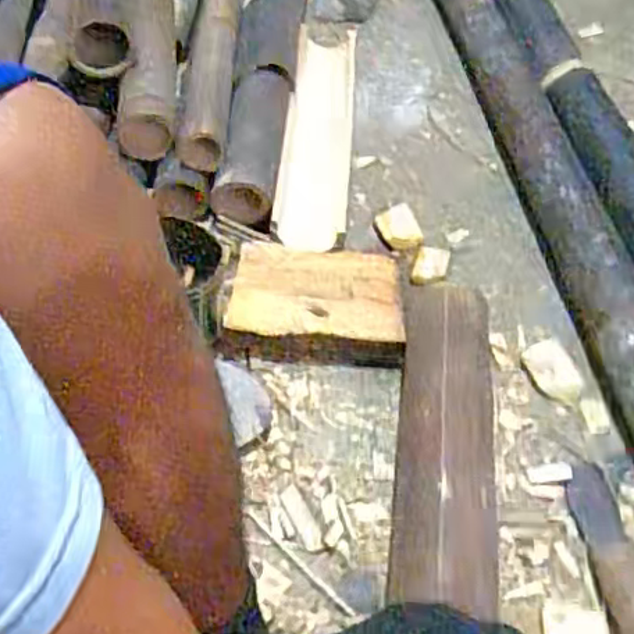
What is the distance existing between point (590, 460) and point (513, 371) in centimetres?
10.3

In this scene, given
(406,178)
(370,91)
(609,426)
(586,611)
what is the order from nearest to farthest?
1. (586,611)
2. (609,426)
3. (406,178)
4. (370,91)

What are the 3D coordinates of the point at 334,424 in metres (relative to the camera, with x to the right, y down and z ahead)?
(0.013, 0.096, 0.721)

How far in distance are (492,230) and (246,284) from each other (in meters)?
0.280

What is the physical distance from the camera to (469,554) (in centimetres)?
66.2

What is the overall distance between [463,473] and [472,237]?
288mm

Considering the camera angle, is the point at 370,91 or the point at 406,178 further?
the point at 370,91

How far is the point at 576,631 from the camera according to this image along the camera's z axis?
0.623m

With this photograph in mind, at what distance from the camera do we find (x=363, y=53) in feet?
3.582

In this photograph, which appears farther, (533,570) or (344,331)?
(344,331)

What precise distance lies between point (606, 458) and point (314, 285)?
0.288 m

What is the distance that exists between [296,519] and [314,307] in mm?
194

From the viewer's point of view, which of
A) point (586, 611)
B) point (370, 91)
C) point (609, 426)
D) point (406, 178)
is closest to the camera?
point (586, 611)

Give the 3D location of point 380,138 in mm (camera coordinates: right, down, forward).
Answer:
(81, -235, 1037)

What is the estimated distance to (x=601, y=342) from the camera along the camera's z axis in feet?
2.401

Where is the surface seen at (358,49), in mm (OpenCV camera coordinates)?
(56, -373, 1090)

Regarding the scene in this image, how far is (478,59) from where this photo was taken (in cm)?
104.0

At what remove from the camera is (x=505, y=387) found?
76.1 centimetres

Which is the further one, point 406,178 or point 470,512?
point 406,178

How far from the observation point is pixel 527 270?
32.28 inches

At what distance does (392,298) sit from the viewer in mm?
761

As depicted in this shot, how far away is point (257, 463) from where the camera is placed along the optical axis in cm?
68.4

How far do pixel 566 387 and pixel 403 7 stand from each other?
62.2 centimetres
